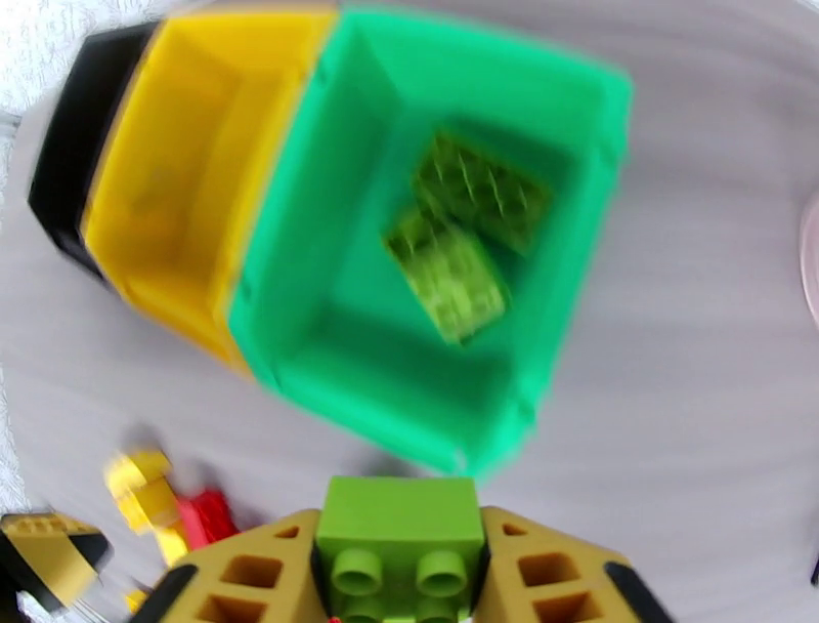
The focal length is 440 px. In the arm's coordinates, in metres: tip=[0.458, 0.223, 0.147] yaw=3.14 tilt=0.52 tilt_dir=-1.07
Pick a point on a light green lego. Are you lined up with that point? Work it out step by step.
Light green lego: at (399, 529)
Where the gripper would land: (415, 530)
Offset right in the picture ≈ 0.002 m
Offset up in the picture ≈ 0.012 m
Picture right, in the arm's axes = (cos(yaw), sin(yaw)) = (cos(3.14), sin(3.14)) = (-1.000, 0.002)
Picture up, in the arm's axes = (-sin(yaw), cos(yaw)) = (-0.002, -1.000)
Move = offset right * picture right + offset up * picture up = 0.002 * (-1.000, 0.002) + 0.012 * (-0.002, -1.000) = (-0.002, -0.012) m
New position = tip + move = (0.458, 0.223) + (-0.002, -0.012) = (0.456, 0.211) m
Length of the move = sqrt((-0.002)^2 + (-0.012)^2) = 0.012 m
Lined up (within 0.02 m)? 0.012 < 0.02, so yes
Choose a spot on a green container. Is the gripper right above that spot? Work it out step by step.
Green container: at (573, 257)
Where the gripper would land: (415, 530)
Offset right in the picture ≈ 0.039 m
Offset up in the picture ≈ 0.066 m
Picture right, in the arm's axes = (cos(yaw), sin(yaw)) = (cos(3.14), sin(3.14)) = (-1.000, 0.002)
Picture up, in the arm's axes = (-sin(yaw), cos(yaw)) = (-0.002, -1.000)
Move = offset right * picture right + offset up * picture up = 0.039 * (-1.000, 0.002) + 0.066 * (-0.002, -1.000) = (-0.039, -0.066) m
New position = tip + move = (0.458, 0.223) + (-0.039, -0.066) = (0.419, 0.157) m
Length of the move = sqrt((-0.039)^2 + (-0.066)^2) = 0.077 m
Lined up (within 0.02 m)? 0.077 >= 0.02, so no
